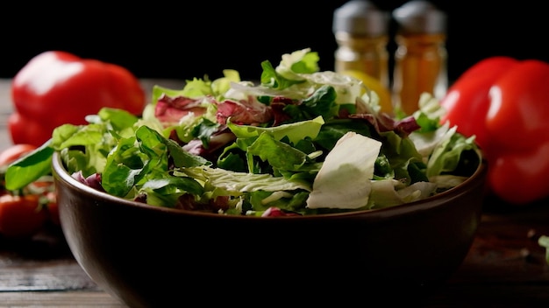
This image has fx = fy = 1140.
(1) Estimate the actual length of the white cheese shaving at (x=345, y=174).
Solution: 1.5 inches
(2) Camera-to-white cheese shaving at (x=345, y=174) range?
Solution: 20.9 inches
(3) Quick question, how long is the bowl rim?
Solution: 7.9 inches
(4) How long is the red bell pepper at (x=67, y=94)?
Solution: 4.0 inches
